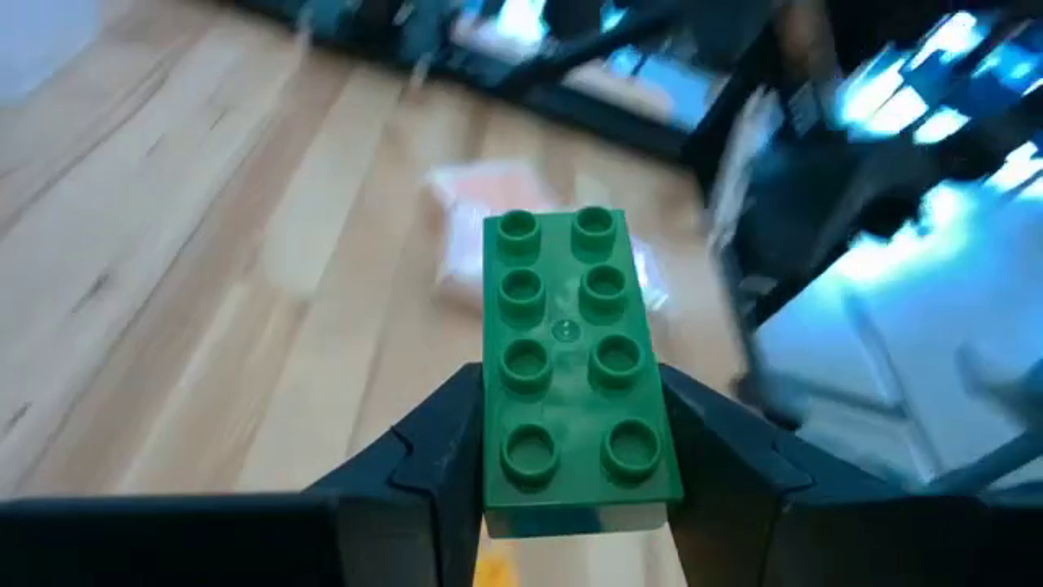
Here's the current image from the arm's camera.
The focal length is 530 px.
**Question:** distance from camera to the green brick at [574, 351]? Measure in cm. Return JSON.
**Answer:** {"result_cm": 9.7}

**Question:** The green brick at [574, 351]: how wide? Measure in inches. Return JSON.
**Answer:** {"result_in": 1.3}

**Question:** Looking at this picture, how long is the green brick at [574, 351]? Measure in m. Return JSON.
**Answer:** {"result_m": 0.065}

